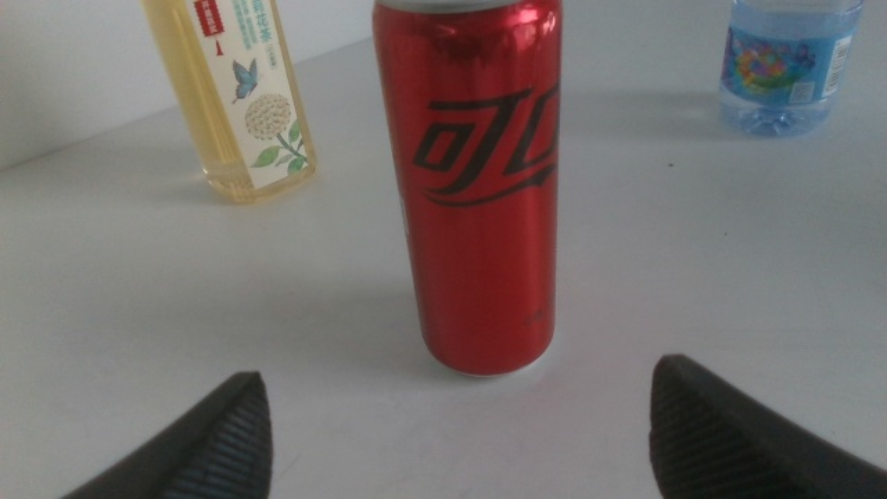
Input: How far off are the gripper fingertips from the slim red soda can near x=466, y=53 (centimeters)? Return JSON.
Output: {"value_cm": 9.1}
